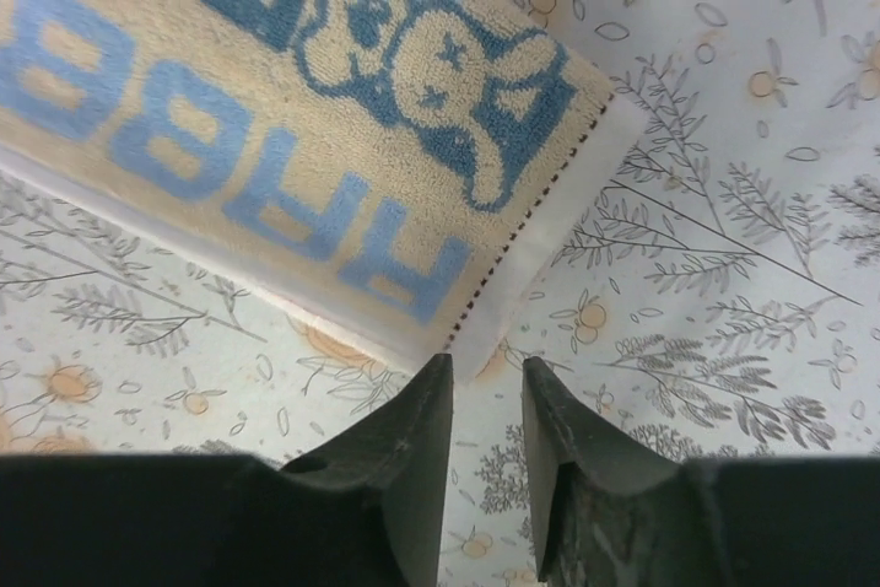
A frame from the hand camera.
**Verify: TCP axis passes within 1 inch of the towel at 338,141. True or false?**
false

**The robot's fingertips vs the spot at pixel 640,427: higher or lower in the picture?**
The robot's fingertips are higher in the picture.

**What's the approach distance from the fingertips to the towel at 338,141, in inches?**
Looks like 2.6 inches.

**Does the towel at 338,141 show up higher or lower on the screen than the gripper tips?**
The towel at 338,141 is higher in the photo.

